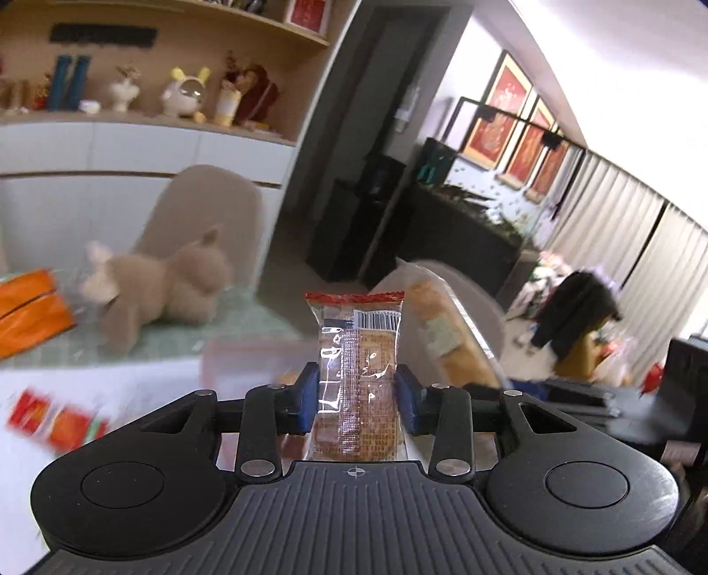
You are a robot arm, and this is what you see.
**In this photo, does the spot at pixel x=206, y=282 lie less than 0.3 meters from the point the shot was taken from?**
Nope.

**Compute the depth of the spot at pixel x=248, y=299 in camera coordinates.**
0.60 meters.

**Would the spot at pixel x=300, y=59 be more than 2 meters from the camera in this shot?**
Nope.

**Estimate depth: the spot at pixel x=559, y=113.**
2.90 meters.

